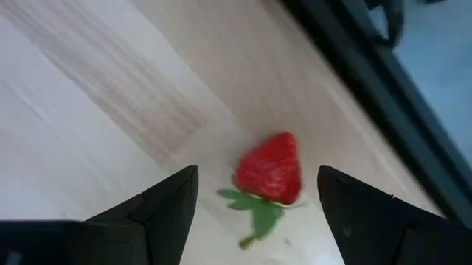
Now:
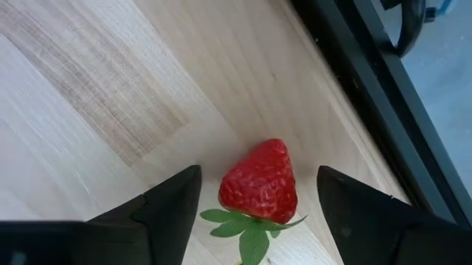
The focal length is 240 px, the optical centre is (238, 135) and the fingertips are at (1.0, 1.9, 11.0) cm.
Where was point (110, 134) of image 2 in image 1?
[143, 139]
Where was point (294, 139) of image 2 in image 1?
[302, 131]
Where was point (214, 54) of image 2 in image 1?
[223, 62]
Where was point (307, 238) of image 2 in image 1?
[316, 219]
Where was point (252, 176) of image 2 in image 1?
[262, 163]
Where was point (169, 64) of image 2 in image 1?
[187, 75]
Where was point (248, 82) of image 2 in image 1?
[257, 85]
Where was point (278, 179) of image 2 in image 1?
[286, 165]
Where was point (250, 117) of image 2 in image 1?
[260, 114]
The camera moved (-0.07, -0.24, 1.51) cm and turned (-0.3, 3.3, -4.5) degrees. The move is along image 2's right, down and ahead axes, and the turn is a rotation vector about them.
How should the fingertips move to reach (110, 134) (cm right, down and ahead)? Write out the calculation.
In image 1: (143, 139)
Lens distortion: small
Without the rotation = (143, 139) rotated by (0.3, -3.3, 4.5) degrees = (127, 130)
Shift in x = 127 - 110 = 17 px
Pixels from centre = 127 - 238 = -111 px
Depth = (focal length * move right - pixels from centre * move ahead) / shift = (240 * (-0.07) - (-111) * 1.51) / 17 = (-16.8 - (-167.61)) / 17 = 150.81 / 17 = 8.9 cm
Right of the camera = (x - centre x) * depth / focal length = (110 - 238) * 8.9 / 240 = -4.7 cm
Down from the camera = (y - centre y) * depth / focal length = (134 - 135) * 8.9 / 240 = 0.0 cm
Offset = (right, down, depth) - fingertips = (-4.7, 0.0, 8.9) - (1.0, 1.9, 11.0) = (-5.7, -1.9, -2.1) cm
Between the fingers? no
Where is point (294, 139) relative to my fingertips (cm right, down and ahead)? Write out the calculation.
In image 1: (302, 131)
Lens distortion: small
Without the rotation = (302, 131) rotated by (0.3, -3.3, 4.5) degrees = (288, 134)
Shift in x = 288 - 294 = -6 px, too small to triangulate
Depth by eye: about 10.7 cm
Right of the camera = (x - centre x) * depth / focal length = (294 - 238) * 10.7 / 240 = 2.5 cm
Down from the camera = (y - centre y) * depth / focal length = (139 - 135) * 10.7 / 240 = 0.2 cm
Offset = (right, down, depth) - fingertips = (2.5, 0.2, 10.7) - (1.0, 1.9, 11.0) = (1.5, -1.7, -0.3) cm
Between the fingers? maybe
